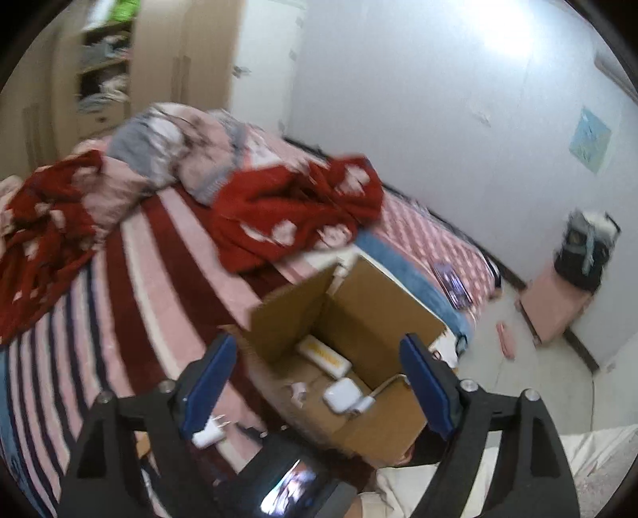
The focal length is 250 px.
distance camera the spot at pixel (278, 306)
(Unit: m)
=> 0.248 metres
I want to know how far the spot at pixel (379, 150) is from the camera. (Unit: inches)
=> 80.9 inches
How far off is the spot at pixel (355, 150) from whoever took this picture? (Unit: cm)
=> 224.8 centimetres
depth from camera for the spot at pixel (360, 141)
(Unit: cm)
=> 214.9 centimetres
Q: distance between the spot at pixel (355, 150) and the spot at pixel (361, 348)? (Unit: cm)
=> 234.9 centimetres
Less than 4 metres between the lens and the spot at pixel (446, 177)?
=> yes
